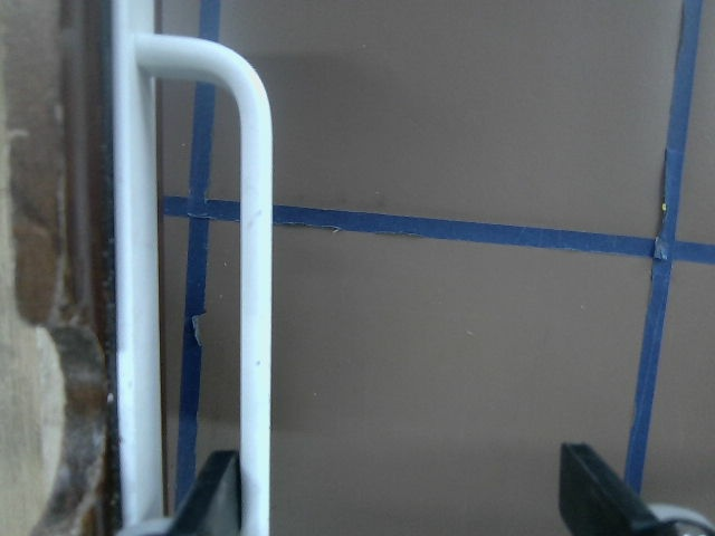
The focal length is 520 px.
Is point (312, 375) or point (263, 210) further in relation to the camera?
point (312, 375)

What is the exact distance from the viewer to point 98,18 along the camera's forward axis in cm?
13.2

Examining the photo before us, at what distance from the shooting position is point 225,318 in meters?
0.27

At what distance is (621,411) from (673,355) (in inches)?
1.58

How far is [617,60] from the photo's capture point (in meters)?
0.26

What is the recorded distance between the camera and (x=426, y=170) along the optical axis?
0.26 meters

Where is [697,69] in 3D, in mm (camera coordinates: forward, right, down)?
(260, 169, -99)

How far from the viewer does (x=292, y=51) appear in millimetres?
255

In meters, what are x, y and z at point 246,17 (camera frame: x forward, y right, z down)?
(0.254, -0.058, -0.122)

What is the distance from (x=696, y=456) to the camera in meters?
0.28

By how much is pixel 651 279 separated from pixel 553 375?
7.1 centimetres

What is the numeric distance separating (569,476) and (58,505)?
136 millimetres

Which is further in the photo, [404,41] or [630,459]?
[630,459]

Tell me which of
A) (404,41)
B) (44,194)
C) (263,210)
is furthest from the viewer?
(404,41)

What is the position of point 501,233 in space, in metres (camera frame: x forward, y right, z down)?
(0.265, 0.070, -0.016)

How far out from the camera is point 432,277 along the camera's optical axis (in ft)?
0.87

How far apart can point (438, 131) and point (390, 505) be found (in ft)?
0.65

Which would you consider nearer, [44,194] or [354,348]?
[44,194]

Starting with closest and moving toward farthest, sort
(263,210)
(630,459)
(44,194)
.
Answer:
(44,194), (263,210), (630,459)

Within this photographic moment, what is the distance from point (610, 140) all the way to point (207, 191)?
0.21 metres

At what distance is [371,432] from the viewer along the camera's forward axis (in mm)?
273

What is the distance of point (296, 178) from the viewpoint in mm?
261
